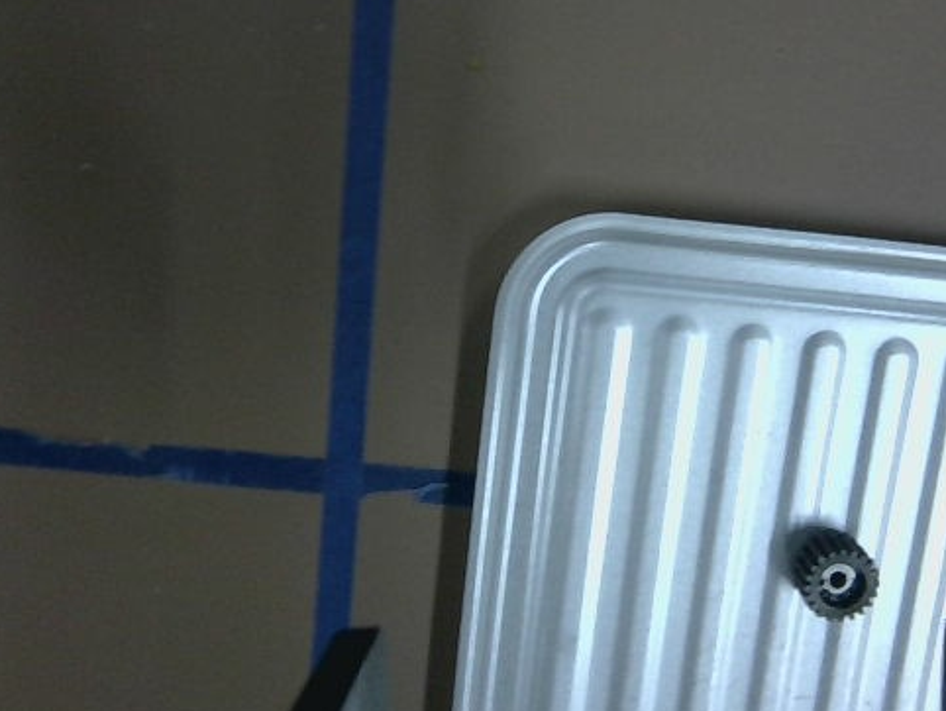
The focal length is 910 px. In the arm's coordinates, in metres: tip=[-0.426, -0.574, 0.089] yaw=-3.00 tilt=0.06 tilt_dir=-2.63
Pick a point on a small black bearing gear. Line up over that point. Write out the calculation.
Small black bearing gear: at (833, 570)
Going straight down, the gripper lands at: (615, 493)
Gap right in the picture ≈ 0.059 m
Gap up in the picture ≈ -0.021 m
Picture right, in the arm's axes = (cos(yaw), sin(yaw)) = (cos(-3.00), sin(-3.00)) = (-0.990, -0.141)
Picture up, in the arm's axes = (-sin(yaw), cos(yaw)) = (0.141, -0.990)
Move = gap right · picture right + gap up · picture up = 0.059 · (-0.990, -0.141) + (-0.021) · (0.141, -0.990) = (-0.061, 0.012) m
Goal = tip + move = (-0.426, -0.574) + (-0.061, 0.012) = (-0.487, -0.562) m
Length of the move = √((-0.061)² + 0.012²) = 0.062 m
Lined up before the move (within 0.02 m)? 0.062 ≥ 0.02, so no
